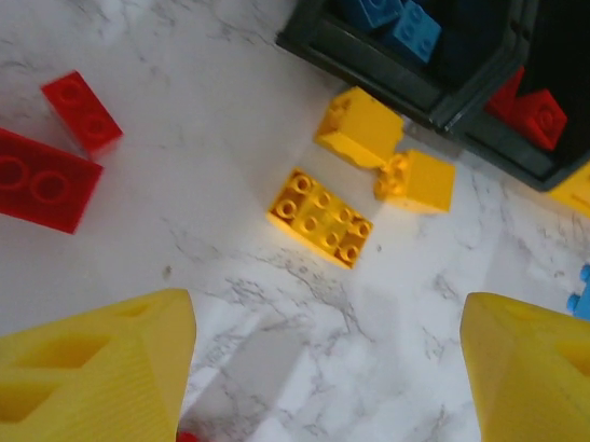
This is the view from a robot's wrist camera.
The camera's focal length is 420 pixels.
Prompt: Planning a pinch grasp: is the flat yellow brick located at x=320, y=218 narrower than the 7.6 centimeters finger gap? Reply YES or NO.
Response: YES.

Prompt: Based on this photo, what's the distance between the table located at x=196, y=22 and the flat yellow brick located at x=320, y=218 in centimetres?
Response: Around 13.0 centimeters.

